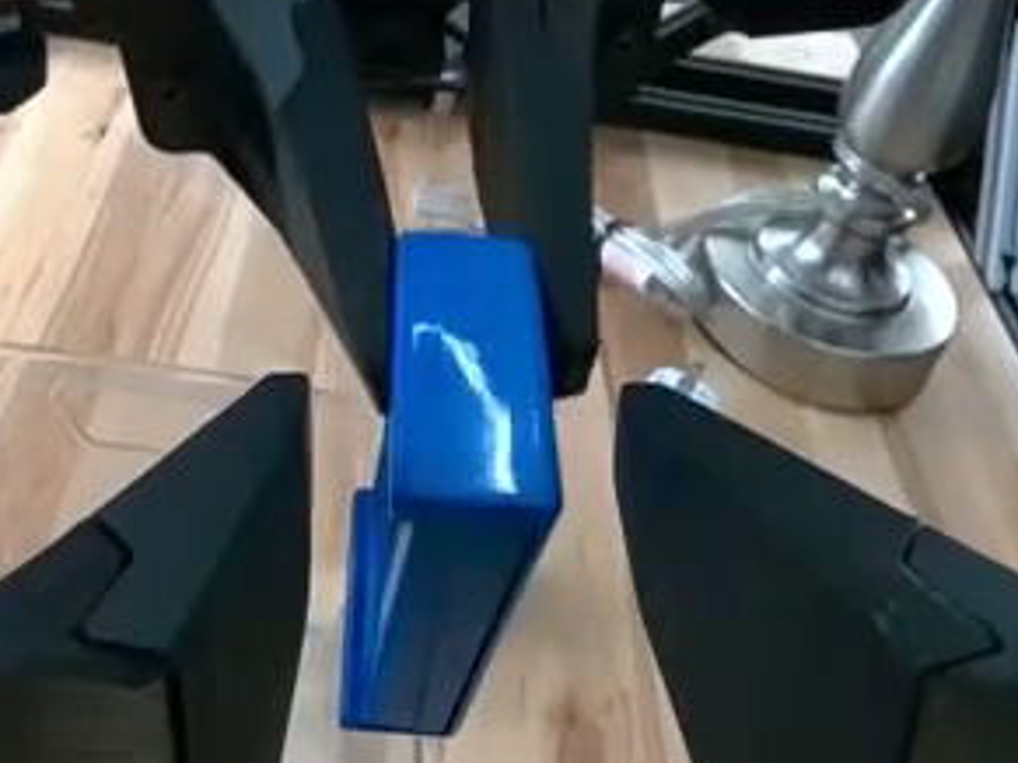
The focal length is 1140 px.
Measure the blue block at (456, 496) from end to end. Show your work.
Actual size ≈ 6.0 cm
Opposite edges: (433, 732), (482, 237)
Size in pixels = √((482 - 433)² + (732 - 237)²) = 497 px
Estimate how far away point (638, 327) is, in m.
0.579
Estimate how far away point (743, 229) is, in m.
0.590
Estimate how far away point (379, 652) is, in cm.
12.5
